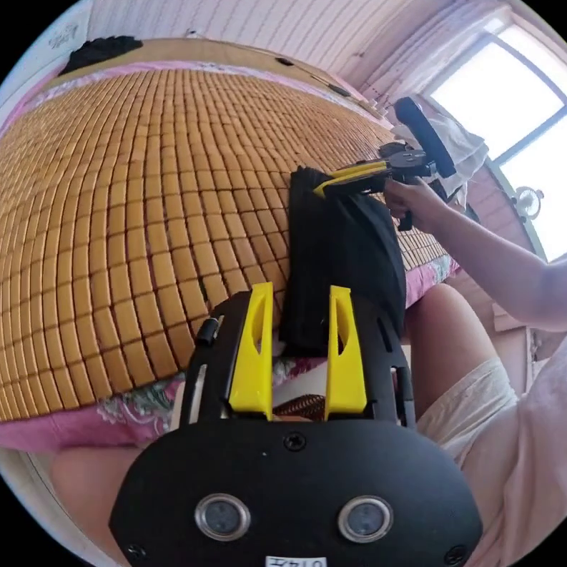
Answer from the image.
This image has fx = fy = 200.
lens-to-spot at (462, 178) distance - 53.9 cm
nearest to cam (the spot at (229, 267)|the spot at (229, 183)) - the spot at (229, 267)
farther from lens, the spot at (140, 209) or the spot at (145, 327) - the spot at (140, 209)
sensor-to-spot at (447, 191) distance - 56.7 cm
the spot at (337, 362) depth from viewpoint - 7.3 cm
range the spot at (229, 267) to the spot at (140, 209) - 15.4 cm
the spot at (447, 191) distance from the spot at (337, 362) - 88.0 cm
